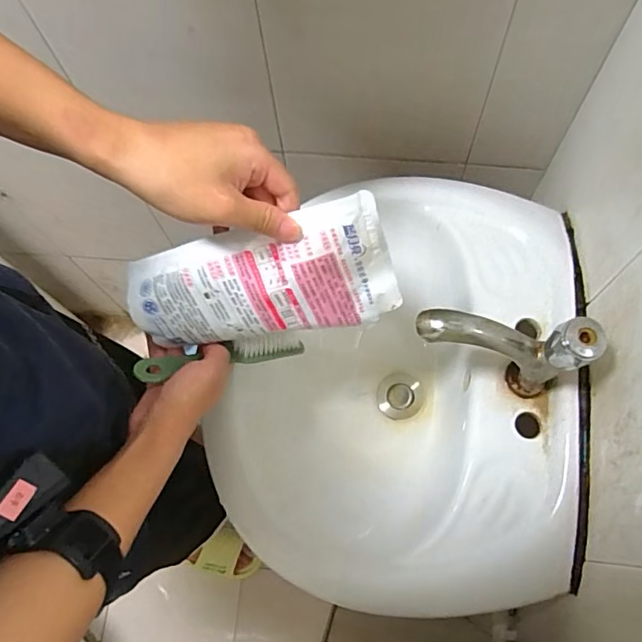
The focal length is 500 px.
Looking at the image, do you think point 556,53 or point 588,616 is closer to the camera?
point 588,616

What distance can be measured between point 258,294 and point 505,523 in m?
0.31

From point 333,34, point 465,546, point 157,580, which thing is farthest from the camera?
point 157,580

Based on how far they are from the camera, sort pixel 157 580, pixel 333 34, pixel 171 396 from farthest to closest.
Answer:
pixel 157 580 > pixel 333 34 > pixel 171 396

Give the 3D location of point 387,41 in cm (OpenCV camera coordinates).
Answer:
(7.1, -28.3, 57.5)

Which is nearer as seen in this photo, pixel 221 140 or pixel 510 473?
pixel 221 140

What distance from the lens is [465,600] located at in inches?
17.23

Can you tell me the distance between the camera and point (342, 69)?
2.000ft

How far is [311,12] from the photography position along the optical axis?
1.833ft

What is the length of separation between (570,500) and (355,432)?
0.25 metres

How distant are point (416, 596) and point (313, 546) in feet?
0.36

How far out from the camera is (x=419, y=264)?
24.50 inches

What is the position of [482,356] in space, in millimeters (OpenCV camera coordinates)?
(173, 42, 530)

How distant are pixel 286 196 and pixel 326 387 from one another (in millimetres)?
306

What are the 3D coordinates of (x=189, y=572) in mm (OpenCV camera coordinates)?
(-311, 599, 1111)

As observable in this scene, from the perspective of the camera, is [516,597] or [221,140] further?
[516,597]

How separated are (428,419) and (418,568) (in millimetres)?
201

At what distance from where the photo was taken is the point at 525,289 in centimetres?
55.2

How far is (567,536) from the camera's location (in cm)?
44.0

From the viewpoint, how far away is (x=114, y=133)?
316 mm

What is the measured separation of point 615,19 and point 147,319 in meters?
0.50

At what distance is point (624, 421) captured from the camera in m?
0.40

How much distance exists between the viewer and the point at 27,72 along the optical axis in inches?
11.96
